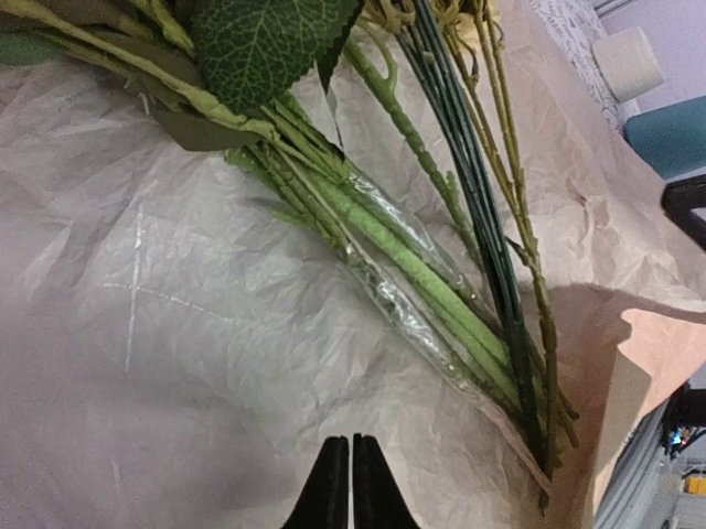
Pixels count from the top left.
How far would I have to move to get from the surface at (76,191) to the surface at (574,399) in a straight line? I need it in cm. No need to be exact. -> The distance is about 28 cm.
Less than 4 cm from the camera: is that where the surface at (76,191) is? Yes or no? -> No.
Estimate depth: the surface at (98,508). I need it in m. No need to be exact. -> 0.07 m or so.
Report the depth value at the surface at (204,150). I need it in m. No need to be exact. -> It's about 0.09 m away.
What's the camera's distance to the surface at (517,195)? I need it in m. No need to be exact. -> The depth is 0.15 m.
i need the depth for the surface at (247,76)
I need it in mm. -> About 71 mm from the camera.
